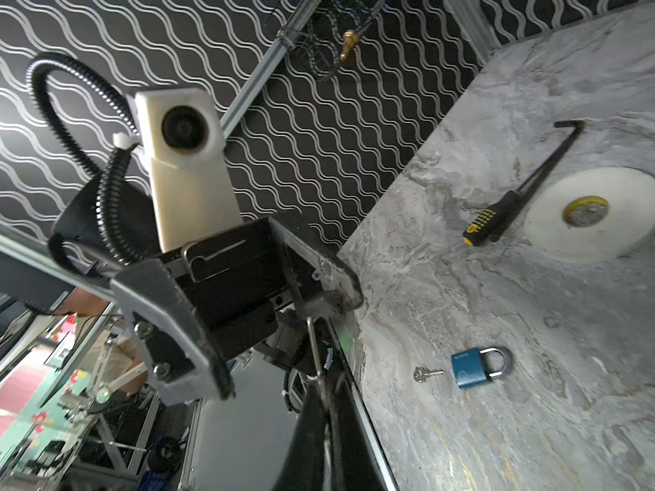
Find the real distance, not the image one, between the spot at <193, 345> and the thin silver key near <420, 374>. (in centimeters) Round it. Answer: 35
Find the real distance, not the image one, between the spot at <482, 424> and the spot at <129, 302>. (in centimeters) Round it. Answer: 34
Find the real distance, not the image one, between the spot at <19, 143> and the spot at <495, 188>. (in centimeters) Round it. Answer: 88
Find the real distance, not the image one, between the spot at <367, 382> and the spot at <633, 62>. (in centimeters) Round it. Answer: 57
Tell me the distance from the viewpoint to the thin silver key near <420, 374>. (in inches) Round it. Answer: 15
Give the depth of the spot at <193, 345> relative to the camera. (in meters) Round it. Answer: 0.10
